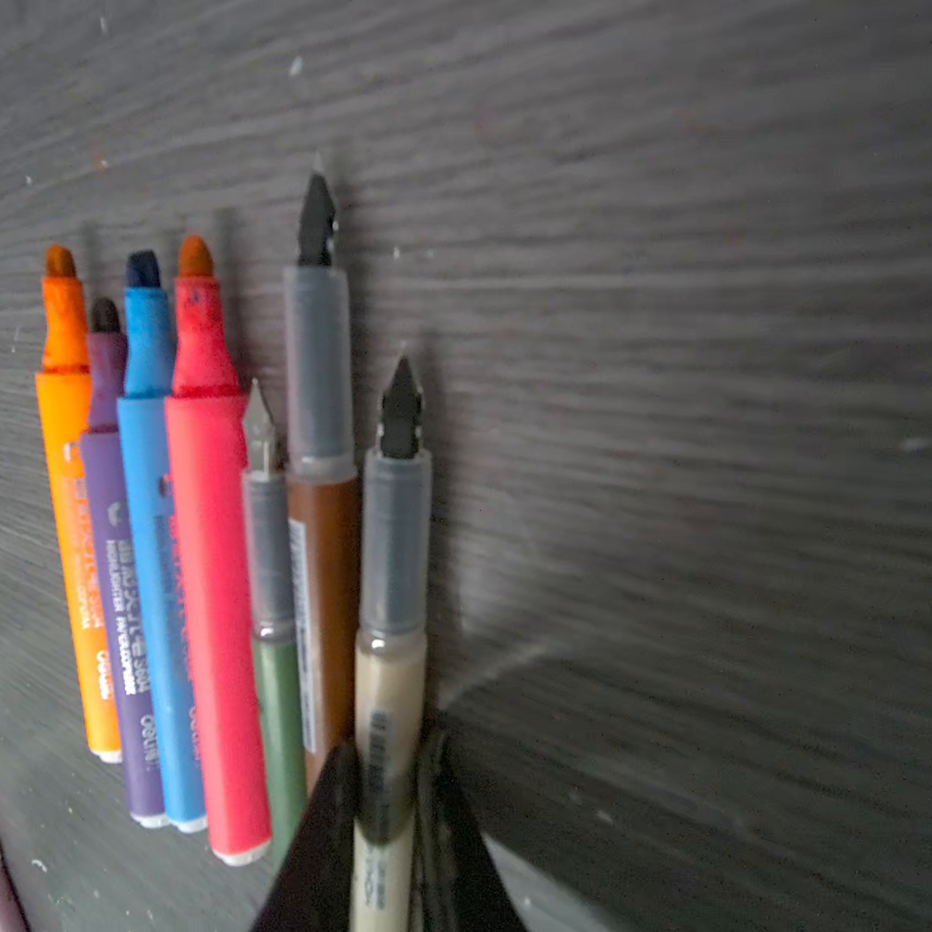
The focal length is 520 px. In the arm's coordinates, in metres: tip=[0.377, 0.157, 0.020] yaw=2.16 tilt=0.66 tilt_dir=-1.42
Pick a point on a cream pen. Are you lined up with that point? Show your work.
Cream pen: pixel (387, 693)
Spot straight below the gripper: (386, 768)
Error right in the picture ≈ 0.004 m
Error up in the picture ≈ 0.018 m
Picture right, in the arm's axes = (cos(yaw), sin(yaw)) = (cos(2.16), sin(2.16)) = (-0.556, 0.831)
Picture up, in the arm's axes = (-sin(yaw), cos(yaw)) = (-0.831, -0.556)
Move = error right · picture right + error up · picture up = 0.004 · (-0.556, 0.831) + 0.018 · (-0.831, -0.556) = (-0.017, -0.007) m
Target = tip + move = (0.377, 0.157) + (-0.017, -0.007) = (0.360, 0.150) m
Distance to move = √((-0.017)² + (-0.007)²) = 0.018 m
Lined up (within 0.02 m)? 0.018 < 0.02, so yes
